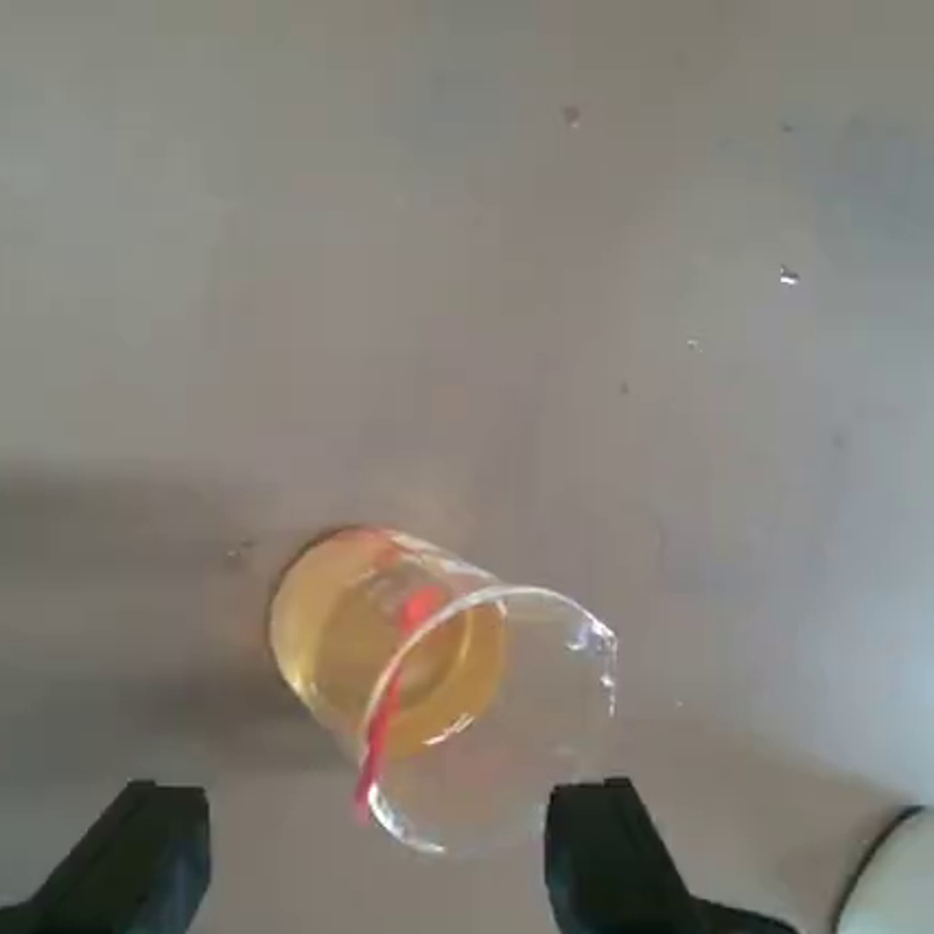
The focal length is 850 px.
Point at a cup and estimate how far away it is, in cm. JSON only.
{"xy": [462, 683], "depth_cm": 28.9}
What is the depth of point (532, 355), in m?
0.314
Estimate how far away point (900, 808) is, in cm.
48.7
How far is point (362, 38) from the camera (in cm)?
26.2
